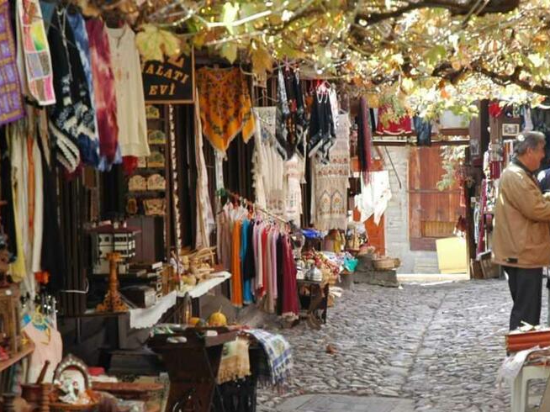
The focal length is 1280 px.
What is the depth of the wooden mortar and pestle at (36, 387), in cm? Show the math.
Edges: (50, 363), (21, 395)
True size ≈ 23.3 cm
Size in pixels = √((50 - 21)² + (395 - 363)²) = 43 px
Distance = focal length · true size / size in pixels = 1280 · 23.3 / 43 = 693.6 cm
